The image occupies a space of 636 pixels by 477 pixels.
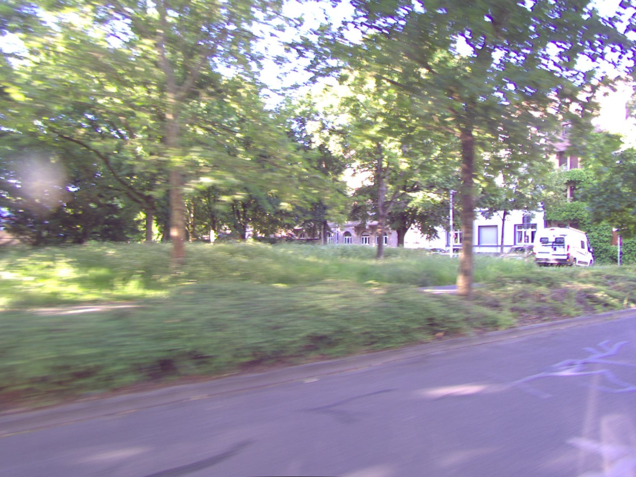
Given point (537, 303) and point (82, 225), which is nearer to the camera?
point (537, 303)

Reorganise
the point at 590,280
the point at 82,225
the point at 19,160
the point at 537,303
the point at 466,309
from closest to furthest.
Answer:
the point at 466,309
the point at 537,303
the point at 590,280
the point at 19,160
the point at 82,225

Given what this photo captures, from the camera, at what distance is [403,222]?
31447mm

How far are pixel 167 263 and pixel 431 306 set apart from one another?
8.14 m

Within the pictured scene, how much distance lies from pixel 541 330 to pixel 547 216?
36.1 m

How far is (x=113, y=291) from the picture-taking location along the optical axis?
8.88 m

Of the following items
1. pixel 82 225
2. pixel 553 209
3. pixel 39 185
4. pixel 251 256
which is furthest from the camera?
pixel 553 209

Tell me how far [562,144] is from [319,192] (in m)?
6.14

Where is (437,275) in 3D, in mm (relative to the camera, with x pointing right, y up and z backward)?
(4292, -1291, -14398)

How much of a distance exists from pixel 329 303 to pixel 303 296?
0.38 metres

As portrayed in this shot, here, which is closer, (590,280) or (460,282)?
(460,282)

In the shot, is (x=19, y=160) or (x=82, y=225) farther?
(x=82, y=225)

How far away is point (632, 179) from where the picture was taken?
577 inches

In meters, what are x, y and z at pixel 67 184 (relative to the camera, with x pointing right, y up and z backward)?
(-14.63, 3.03, -22.16)

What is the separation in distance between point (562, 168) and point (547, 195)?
8.89m

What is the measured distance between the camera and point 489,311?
755cm

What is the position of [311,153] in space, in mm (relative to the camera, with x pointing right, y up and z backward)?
(-236, 2670, -12807)

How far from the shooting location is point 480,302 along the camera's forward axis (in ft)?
29.0

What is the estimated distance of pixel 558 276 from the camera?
35.5 feet

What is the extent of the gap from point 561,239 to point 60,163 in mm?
28523

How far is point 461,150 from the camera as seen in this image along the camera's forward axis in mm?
8971

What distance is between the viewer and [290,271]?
40.9 feet

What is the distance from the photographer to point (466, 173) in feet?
29.5
